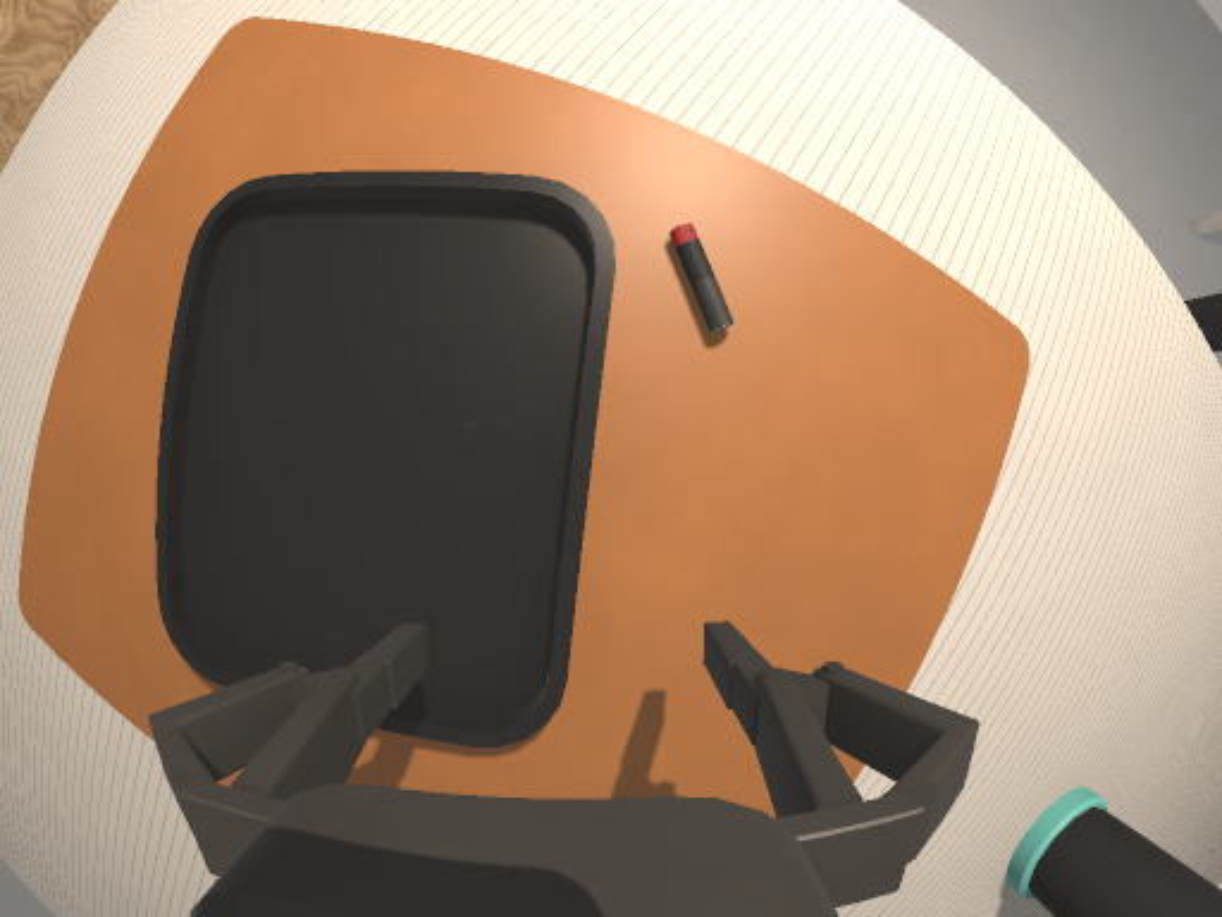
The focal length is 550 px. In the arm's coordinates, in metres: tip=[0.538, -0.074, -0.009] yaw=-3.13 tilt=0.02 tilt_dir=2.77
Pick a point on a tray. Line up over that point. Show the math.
Tray: at (387, 435)
Where the gripper would land: (566, 614)
Gap right in the image ≈ -0.070 m
Gap up in the image ≈ 0.068 m
Image right, in the arm's axes = (cos(yaw), sin(yaw)) = (cos(-3.13), sin(-3.13)) = (-1.000, -0.012)
Image up, in the arm's axes = (-sin(yaw), cos(yaw)) = (0.012, -1.000)
Move = gap right * image right + gap up * image up = -0.070 * (-1.000, -0.012) + 0.068 * (0.012, -1.000) = (0.071, -0.067) m
Goal = tip + move = (0.538, -0.074) + (0.071, -0.067) = (0.609, -0.141) m
Length of the move = sqrt(0.071^2 + (-0.067)^2) = 0.098 m
Lined up to begin with (within 0.02 m)? 0.098 >= 0.02, so no
